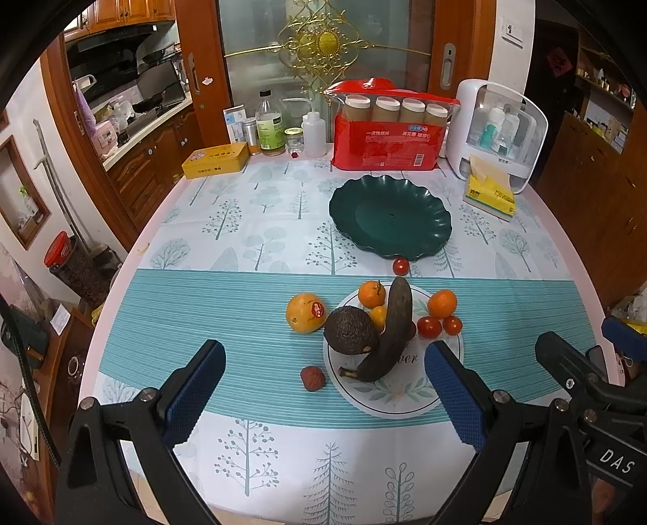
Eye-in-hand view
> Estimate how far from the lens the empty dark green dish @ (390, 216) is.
The depth is 18.5 in.
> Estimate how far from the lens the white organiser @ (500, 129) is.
The depth is 18.5 in.
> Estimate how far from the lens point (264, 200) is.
The depth is 20.5 in.
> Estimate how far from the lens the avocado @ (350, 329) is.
The depth is 11.0 in.
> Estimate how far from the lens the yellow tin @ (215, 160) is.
The depth is 22.8 in.
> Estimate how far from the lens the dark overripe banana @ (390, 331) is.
The depth is 11.1 in.
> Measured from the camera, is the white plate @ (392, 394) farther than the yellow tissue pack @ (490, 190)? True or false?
false
